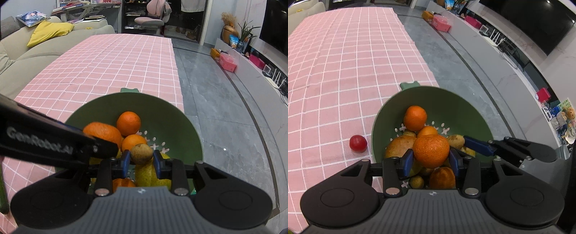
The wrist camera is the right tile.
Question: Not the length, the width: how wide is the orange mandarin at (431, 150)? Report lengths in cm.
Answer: Looks like 3.6 cm.

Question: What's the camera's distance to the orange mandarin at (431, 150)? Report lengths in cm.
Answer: It's roughly 12.9 cm from the lens.

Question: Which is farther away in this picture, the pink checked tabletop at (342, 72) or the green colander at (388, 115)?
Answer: The pink checked tabletop is deeper.

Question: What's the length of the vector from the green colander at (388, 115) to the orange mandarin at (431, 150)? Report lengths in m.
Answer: It's about 0.100 m.

